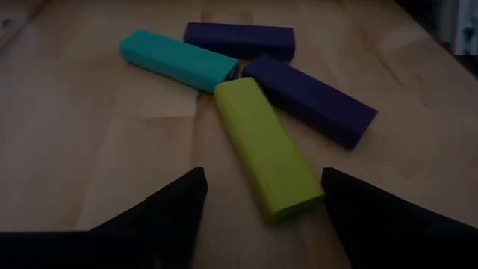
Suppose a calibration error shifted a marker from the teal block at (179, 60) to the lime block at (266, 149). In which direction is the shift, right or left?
right
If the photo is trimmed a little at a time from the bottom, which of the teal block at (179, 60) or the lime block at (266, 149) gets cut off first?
the lime block
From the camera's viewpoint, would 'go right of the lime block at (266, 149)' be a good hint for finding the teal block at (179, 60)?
no
